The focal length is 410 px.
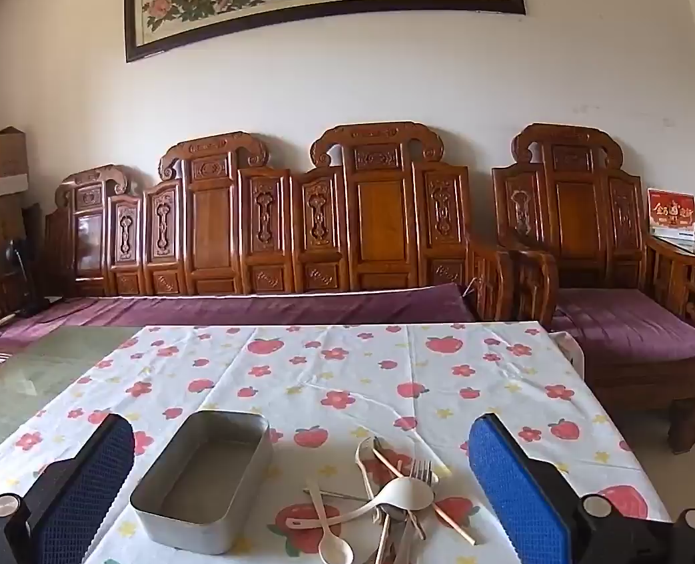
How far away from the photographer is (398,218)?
61.55 inches

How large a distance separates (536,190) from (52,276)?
2.358 metres

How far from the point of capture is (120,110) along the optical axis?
1652 millimetres

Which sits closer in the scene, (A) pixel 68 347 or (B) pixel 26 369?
(B) pixel 26 369

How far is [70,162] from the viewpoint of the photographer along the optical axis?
1747 millimetres

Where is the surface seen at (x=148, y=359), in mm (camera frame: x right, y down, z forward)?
(-440, 172, 828)

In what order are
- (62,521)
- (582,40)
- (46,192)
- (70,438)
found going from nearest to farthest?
1. (62,521)
2. (70,438)
3. (582,40)
4. (46,192)

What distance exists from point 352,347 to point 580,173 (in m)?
1.261

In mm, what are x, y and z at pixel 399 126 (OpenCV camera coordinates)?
(212, -609, 1522)

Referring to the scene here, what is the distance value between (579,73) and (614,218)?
0.625 meters

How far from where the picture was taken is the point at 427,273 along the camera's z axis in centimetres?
155.9

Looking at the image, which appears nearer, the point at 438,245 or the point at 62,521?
the point at 62,521

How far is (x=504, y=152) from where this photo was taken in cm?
152.5

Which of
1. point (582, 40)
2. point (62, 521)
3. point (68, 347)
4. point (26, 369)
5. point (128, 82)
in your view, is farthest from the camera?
point (128, 82)

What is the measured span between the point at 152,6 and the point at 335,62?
963 millimetres

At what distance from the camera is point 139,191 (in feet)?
5.699

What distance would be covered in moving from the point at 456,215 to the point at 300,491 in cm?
128.4

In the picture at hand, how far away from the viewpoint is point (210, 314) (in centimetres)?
140.5

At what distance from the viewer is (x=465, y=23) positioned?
1.399 m

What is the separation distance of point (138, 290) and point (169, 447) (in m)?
1.472

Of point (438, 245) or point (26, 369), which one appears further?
point (438, 245)

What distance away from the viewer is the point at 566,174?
4.769 ft

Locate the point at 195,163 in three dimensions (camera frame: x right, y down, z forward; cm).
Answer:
(-64.9, -52.5, 165.1)
